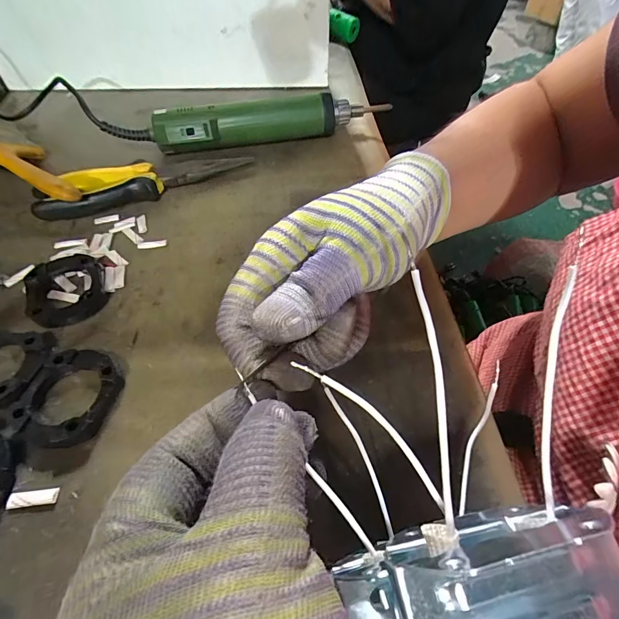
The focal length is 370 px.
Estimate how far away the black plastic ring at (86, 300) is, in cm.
26.6
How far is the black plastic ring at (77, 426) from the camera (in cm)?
21.7
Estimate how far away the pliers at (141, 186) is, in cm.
33.8
